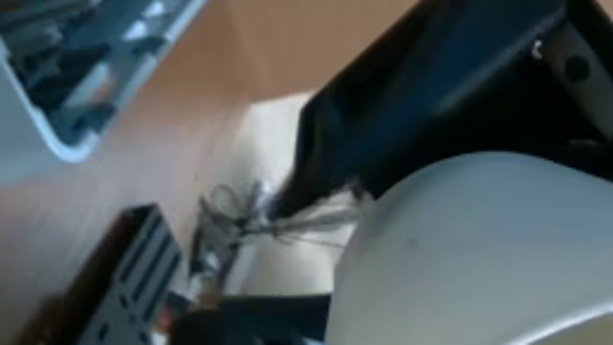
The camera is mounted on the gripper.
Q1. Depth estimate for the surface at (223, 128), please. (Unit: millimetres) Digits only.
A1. 828

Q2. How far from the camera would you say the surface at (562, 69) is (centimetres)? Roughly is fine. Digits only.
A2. 18

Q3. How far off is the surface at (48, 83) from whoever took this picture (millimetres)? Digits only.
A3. 505

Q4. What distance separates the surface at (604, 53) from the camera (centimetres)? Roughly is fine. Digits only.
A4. 18

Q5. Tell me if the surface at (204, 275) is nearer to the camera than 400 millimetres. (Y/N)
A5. N

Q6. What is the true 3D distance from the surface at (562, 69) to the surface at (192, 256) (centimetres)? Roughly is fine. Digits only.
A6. 56

